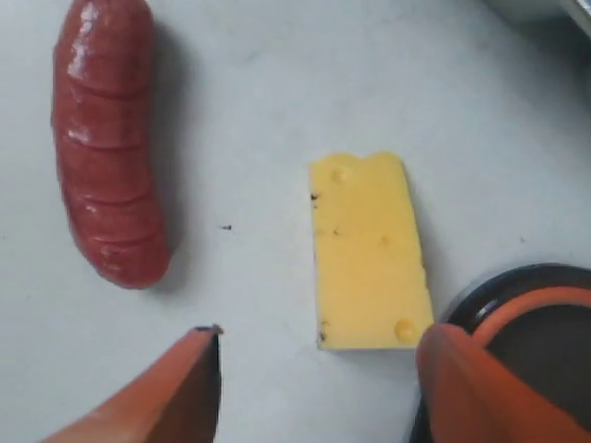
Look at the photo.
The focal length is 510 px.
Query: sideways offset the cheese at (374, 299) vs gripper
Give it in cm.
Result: 1.4 cm to the right
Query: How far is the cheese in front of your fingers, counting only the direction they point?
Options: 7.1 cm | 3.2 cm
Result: 3.2 cm
